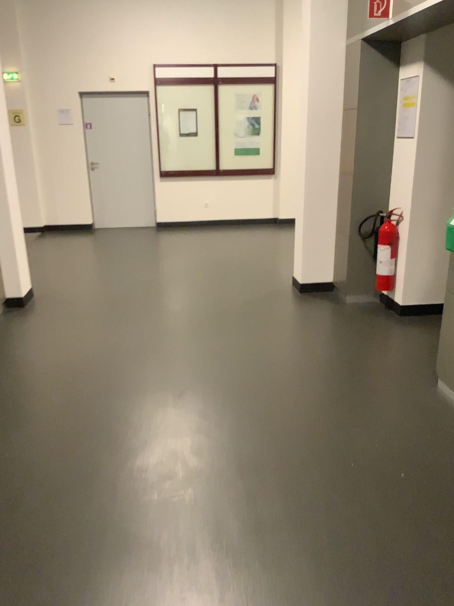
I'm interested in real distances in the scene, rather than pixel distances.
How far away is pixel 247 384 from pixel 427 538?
1383 mm

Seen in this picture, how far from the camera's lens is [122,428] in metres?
2.65

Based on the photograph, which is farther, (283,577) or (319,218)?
(319,218)

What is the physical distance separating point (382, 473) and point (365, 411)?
54cm

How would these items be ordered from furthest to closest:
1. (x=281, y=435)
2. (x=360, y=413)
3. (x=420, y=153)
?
(x=420, y=153), (x=360, y=413), (x=281, y=435)

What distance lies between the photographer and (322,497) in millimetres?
2120

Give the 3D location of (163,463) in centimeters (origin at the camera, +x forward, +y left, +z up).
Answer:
(236, 29, -74)

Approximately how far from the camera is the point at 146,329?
396cm

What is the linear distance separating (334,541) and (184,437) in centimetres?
92

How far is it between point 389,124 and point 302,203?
97 cm

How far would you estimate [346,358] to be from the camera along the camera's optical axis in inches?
135

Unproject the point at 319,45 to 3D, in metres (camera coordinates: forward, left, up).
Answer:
(4.17, -0.75, 2.10)

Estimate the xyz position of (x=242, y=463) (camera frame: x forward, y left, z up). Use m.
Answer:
(2.35, -0.07, -0.73)

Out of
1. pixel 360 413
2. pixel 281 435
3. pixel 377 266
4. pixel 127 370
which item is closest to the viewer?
pixel 281 435

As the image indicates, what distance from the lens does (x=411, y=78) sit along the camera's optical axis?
12.6ft

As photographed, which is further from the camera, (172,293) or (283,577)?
(172,293)

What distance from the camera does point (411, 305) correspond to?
4.10 metres

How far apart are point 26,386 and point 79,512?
126 centimetres

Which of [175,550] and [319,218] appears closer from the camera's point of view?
[175,550]

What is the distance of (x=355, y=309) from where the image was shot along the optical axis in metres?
4.29

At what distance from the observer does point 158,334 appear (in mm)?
3868

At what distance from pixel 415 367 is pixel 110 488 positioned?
2045 mm

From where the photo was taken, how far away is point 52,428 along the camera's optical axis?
2.65 meters
